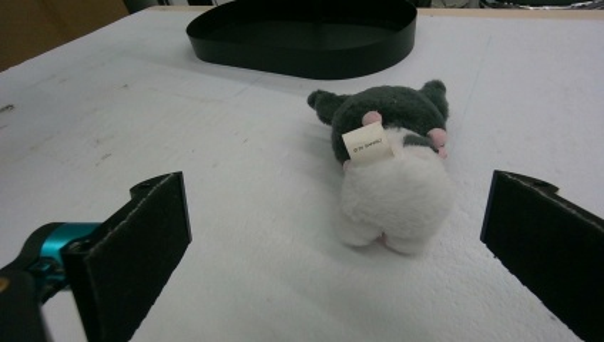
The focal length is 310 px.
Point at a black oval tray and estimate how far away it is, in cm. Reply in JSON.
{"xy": [299, 64], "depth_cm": 30.2}
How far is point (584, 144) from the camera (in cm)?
19.1
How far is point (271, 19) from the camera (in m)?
0.452
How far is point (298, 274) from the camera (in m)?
0.159
